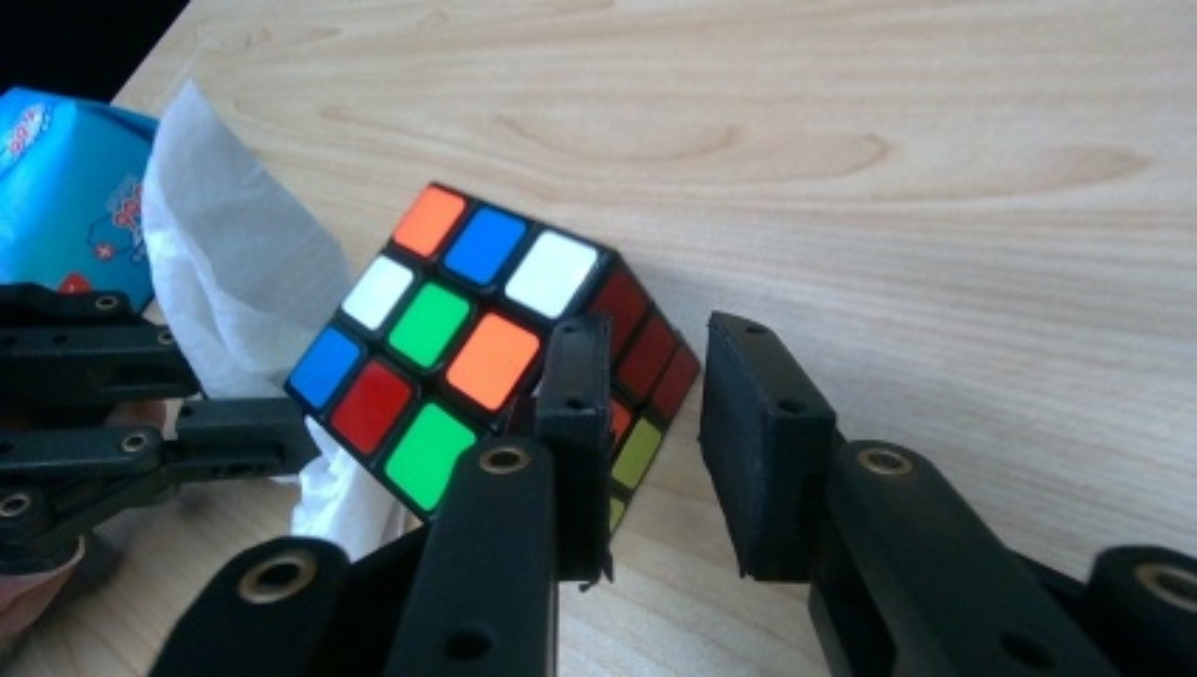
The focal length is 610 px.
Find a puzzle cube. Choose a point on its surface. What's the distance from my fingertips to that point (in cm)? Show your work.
Where the fingertips would meet: at (645, 385), depth ≈ 11.2 cm
Puzzle cube: at (416, 368), depth ≈ 10.8 cm
Ahead = object depth - fingertip depth = 10.8 - 11.2 = -0.4 cm
Right of the fingertips ≈ -4.1 cm
Down from the fingertips ≈ -0.3 cm
Total distance = √(ahead² + right² + down²) = √((-0.4)² + (-4.1)² + (-0.3)²) = 4.1 cm
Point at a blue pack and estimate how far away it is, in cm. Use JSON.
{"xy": [77, 142], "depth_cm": 24.6}
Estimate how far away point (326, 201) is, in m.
0.258
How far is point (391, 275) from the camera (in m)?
0.125
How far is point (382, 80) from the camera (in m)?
0.283
